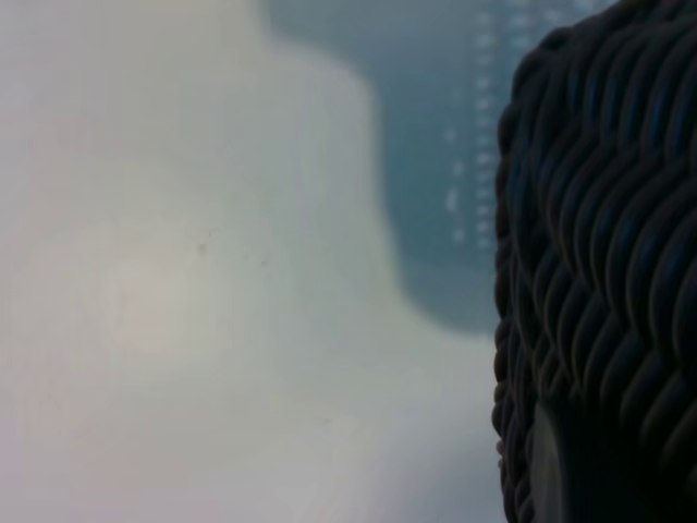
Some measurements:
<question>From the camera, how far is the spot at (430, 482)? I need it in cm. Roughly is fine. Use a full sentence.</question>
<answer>Relative to the camera, the spot at (430, 482) sits at a depth of 26 cm.</answer>
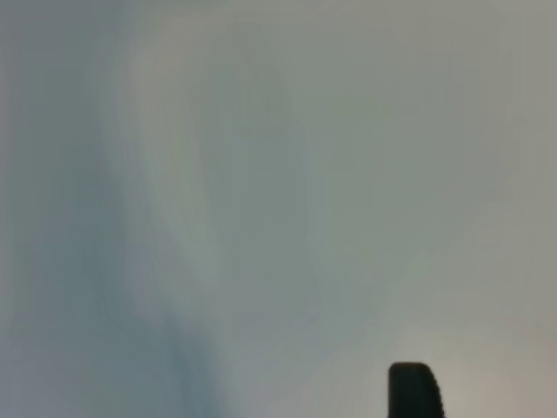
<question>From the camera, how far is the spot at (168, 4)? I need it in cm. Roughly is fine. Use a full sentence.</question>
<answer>Relative to the camera, the spot at (168, 4) sits at a depth of 26 cm.</answer>
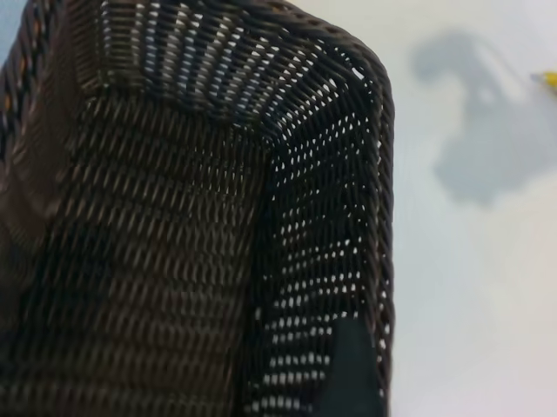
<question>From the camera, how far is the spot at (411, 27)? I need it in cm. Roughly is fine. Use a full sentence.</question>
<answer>Relative to the camera, the spot at (411, 27) sits at a depth of 38 cm.</answer>
